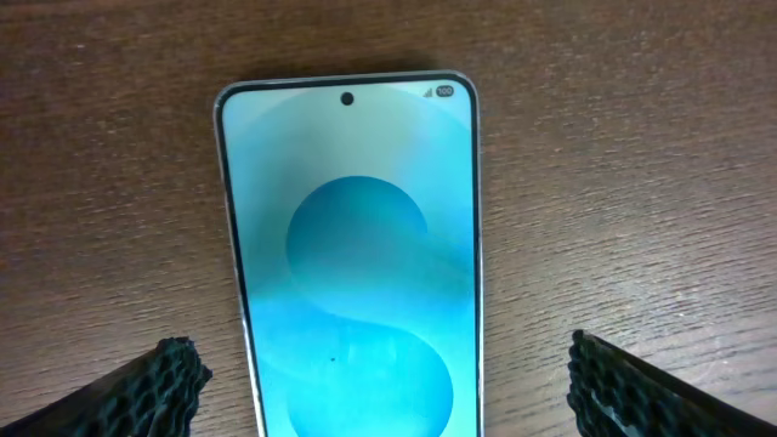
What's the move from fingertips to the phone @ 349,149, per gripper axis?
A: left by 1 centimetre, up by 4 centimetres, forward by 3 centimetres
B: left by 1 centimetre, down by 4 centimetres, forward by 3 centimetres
A
